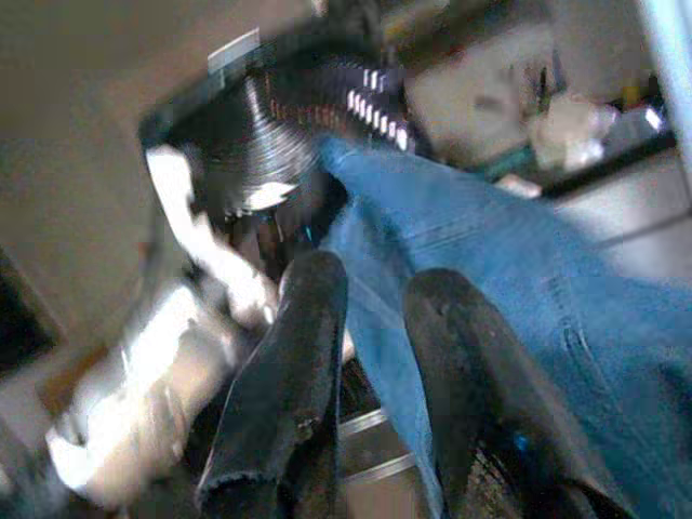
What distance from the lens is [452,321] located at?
7.4cm

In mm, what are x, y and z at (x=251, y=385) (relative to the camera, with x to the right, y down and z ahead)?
(-13, 18, 61)

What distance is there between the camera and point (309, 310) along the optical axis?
75mm

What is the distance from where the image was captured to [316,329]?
2.79 inches

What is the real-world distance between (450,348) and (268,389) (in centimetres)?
2.9

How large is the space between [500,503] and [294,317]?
0.129ft

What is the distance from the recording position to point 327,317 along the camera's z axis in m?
0.075

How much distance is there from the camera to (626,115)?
34.66 inches

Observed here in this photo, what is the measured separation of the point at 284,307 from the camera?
7.8 centimetres

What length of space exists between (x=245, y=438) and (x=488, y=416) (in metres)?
0.032

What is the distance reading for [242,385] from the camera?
61mm

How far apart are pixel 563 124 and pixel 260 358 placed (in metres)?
1.033

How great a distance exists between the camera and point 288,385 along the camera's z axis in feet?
0.197

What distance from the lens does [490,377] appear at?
6.2 cm

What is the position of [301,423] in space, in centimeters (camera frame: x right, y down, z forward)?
(-0.6, 2.2, 5.8)

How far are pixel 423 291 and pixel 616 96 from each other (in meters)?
1.059

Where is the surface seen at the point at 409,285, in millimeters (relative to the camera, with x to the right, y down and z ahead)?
(14, 7, 96)

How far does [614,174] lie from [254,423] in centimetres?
97.1
